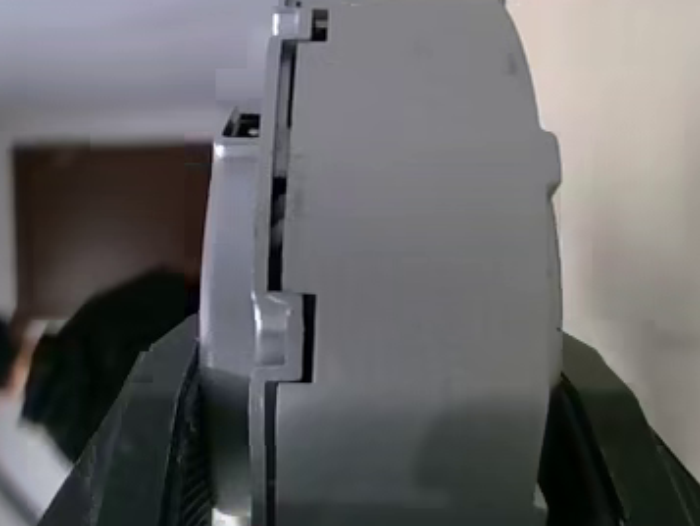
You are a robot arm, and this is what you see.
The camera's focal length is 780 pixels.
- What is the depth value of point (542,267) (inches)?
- Around 2.8 inches
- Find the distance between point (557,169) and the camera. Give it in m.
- Around 0.075 meters
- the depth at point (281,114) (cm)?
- Around 7.9 centimeters
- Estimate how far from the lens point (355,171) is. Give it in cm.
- Around 7.4 centimeters
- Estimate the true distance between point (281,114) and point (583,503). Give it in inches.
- Around 1.8 inches
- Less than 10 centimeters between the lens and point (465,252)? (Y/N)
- Y
